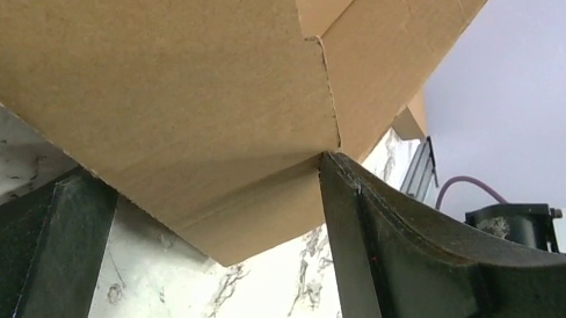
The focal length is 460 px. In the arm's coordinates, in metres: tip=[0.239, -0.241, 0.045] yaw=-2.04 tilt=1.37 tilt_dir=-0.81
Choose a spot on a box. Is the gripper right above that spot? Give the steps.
Box: pixel (197, 0)
Going straight down, the gripper lands at: (217, 162)
Gap right in the picture: about -0.062 m
Gap up in the picture: about 0.017 m
Picture right, in the arm's axes = (cos(yaw), sin(yaw)) = (cos(-2.04), sin(-2.04)) = (-0.452, -0.892)
Picture up, in the arm's axes = (-sin(yaw), cos(yaw)) = (0.892, -0.452)
Move = gap right * picture right + gap up * picture up = -0.062 * (-0.452, -0.892) + 0.017 * (0.892, -0.452) = (0.043, 0.048) m
Target = tip + move = (0.239, -0.241) + (0.043, 0.048) = (0.282, -0.193) m
Distance to move = sqrt(0.043^2 + 0.048^2) = 0.064 m
Lined up (within 0.02 m)? 0.064 >= 0.02, so no
